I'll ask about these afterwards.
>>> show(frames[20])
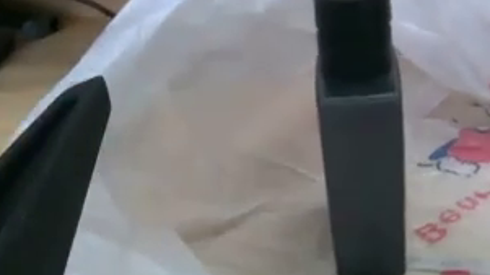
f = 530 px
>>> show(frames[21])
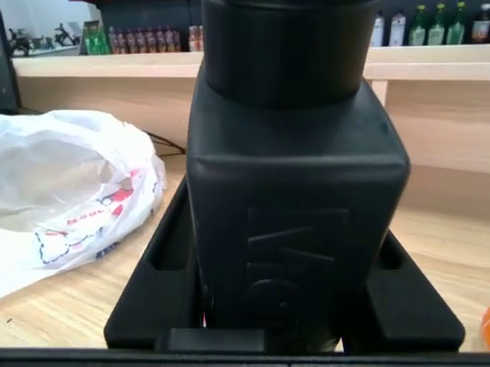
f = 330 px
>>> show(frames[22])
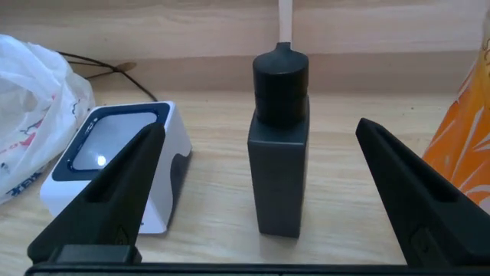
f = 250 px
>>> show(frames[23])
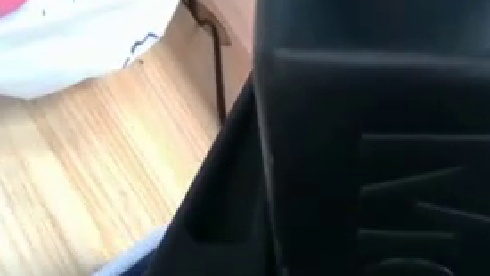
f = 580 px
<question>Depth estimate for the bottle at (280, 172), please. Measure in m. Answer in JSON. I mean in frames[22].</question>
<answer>{"estimate_m": 0.155}</answer>
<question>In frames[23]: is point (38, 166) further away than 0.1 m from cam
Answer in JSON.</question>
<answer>{"estimate": true}</answer>
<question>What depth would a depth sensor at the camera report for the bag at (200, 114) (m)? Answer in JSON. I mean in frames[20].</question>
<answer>{"estimate_m": 0.299}</answer>
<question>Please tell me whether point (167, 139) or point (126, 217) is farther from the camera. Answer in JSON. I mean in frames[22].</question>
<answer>{"estimate": "point (167, 139)"}</answer>
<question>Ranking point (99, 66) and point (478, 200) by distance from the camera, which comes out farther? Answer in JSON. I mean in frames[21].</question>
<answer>{"estimate": "point (99, 66)"}</answer>
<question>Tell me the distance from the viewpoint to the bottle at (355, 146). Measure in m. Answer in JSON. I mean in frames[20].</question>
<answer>{"estimate_m": 0.215}</answer>
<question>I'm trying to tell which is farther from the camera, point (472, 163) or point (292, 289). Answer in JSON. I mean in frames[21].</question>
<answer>{"estimate": "point (472, 163)"}</answer>
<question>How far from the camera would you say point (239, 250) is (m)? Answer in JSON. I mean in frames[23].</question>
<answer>{"estimate_m": 0.080}</answer>
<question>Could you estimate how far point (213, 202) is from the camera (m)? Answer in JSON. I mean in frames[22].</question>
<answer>{"estimate_m": 0.242}</answer>
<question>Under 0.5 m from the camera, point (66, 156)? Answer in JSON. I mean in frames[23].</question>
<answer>{"estimate": true}</answer>
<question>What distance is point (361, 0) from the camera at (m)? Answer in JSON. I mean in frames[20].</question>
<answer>{"estimate_m": 0.196}</answer>
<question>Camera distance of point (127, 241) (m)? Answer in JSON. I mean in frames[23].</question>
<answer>{"estimate_m": 0.236}</answer>
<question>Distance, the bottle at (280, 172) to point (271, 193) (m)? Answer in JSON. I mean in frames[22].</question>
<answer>{"estimate_m": 0.022}</answer>
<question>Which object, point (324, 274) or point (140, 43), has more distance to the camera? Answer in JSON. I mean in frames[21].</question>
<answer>{"estimate": "point (140, 43)"}</answer>
